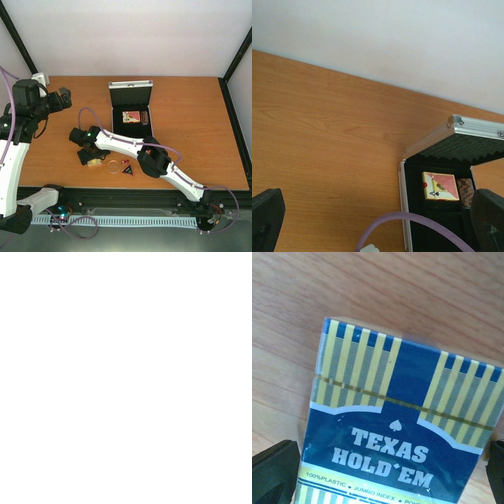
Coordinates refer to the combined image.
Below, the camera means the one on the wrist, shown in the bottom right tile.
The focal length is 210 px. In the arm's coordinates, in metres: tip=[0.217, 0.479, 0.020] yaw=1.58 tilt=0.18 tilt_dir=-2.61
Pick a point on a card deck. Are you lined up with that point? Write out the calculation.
Card deck: pixel (405, 409)
Going straight down, the gripper lands at: (392, 450)
Offset right in the picture ~ 0.006 m
Offset up in the picture ~ 0.030 m
Picture right, in the arm's axes = (cos(yaw), sin(yaw)) = (cos(1.58), sin(1.58)) = (-0.009, 1.000)
Picture up, in the arm's axes = (-sin(yaw), cos(yaw)) = (-1.000, -0.009)
Move = offset right * picture right + offset up * picture up = 0.006 * (-0.009, 1.000) + 0.030 * (-1.000, -0.009) = (-0.030, 0.006) m
Goal = tip + move = (0.217, 0.479) + (-0.030, 0.006) = (0.187, 0.485) m
Distance to move = sqrt((-0.030)**2 + 0.006**2) = 0.031 m
Lined up (within 0.02 m)? 0.031 >= 0.02, so no
